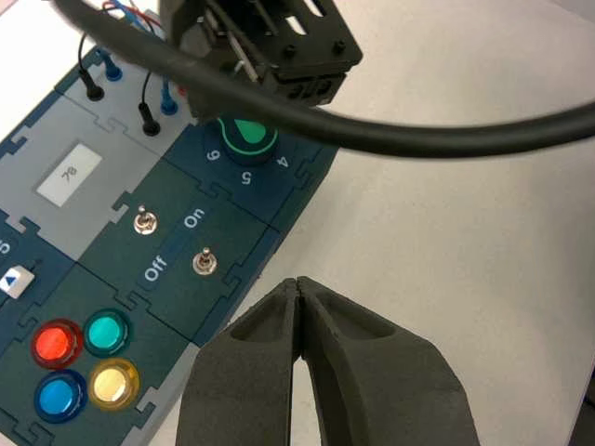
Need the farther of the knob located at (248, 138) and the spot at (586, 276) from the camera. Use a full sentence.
Of the knob located at (248, 138) and the spot at (586, 276), the more remote from the camera is the spot at (586, 276).
